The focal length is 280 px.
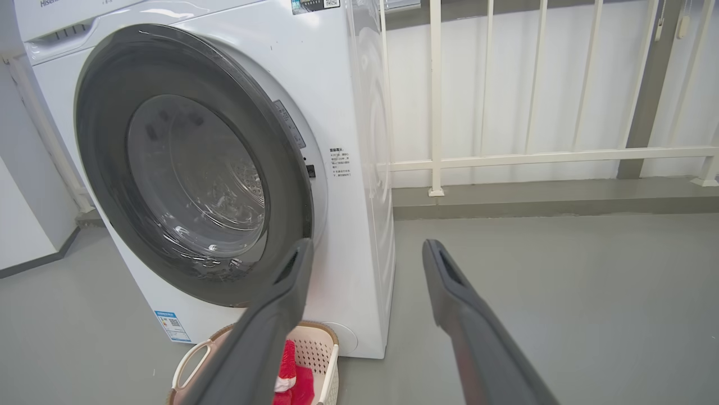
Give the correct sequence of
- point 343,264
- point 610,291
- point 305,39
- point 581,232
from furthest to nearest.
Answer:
point 581,232 > point 610,291 > point 343,264 > point 305,39

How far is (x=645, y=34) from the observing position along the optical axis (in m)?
0.948

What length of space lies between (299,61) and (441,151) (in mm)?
966

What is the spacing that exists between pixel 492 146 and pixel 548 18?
503 millimetres

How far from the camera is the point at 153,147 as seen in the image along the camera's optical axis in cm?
51.9

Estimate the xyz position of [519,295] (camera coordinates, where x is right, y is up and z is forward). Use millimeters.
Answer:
(437, -255, 728)

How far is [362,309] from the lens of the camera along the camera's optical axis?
21.21 inches

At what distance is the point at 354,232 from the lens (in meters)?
0.475

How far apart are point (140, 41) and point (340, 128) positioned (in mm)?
300

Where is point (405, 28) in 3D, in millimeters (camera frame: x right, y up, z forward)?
(188, 659, 1055)

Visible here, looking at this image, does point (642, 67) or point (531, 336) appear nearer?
point (531, 336)

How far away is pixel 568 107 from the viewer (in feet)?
3.635

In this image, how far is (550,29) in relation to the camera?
3.318ft

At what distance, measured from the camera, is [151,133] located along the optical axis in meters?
0.502

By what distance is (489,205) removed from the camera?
1.153 meters

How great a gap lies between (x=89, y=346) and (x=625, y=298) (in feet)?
4.809

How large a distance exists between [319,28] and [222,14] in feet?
0.465

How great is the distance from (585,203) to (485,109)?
22.34 inches

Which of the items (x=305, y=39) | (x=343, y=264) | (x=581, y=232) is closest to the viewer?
(x=305, y=39)

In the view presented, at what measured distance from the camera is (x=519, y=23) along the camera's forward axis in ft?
3.318

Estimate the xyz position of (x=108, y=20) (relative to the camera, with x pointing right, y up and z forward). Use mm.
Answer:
(-390, 281, 413)

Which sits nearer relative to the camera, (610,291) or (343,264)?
(343,264)

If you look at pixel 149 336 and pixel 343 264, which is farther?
pixel 149 336
